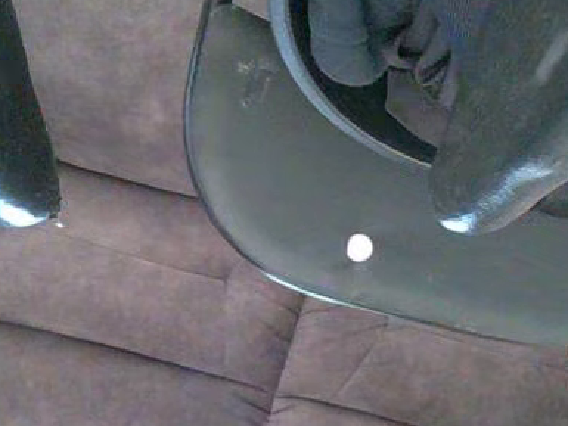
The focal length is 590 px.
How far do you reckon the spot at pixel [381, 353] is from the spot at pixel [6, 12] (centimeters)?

~107.1 centimeters

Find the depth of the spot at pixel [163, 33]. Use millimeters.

~695 millimeters

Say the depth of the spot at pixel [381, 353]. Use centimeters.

~108.8 centimeters

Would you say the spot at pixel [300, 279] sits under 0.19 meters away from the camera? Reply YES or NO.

NO

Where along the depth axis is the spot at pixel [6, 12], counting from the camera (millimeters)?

~77 millimeters

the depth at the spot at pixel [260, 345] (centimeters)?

~107.8 centimeters

